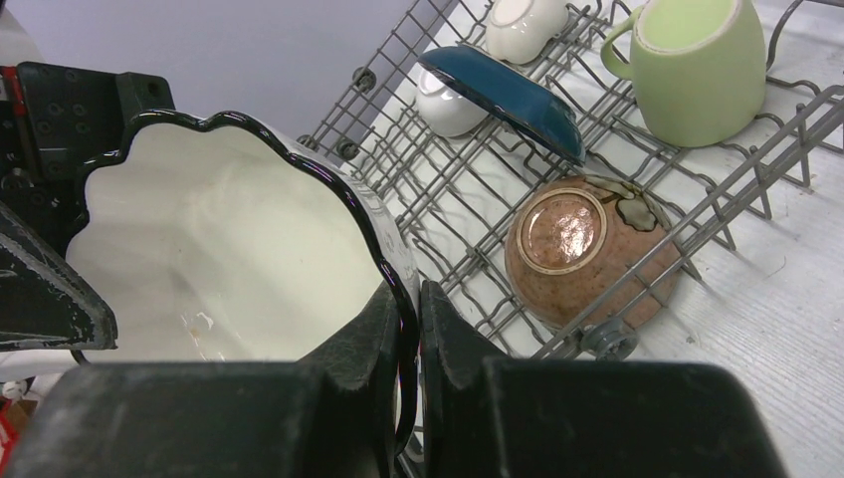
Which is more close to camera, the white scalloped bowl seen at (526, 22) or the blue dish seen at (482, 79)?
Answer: The blue dish.
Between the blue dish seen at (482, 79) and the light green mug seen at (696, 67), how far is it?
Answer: 134 mm.
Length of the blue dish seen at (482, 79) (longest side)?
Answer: 131 mm.
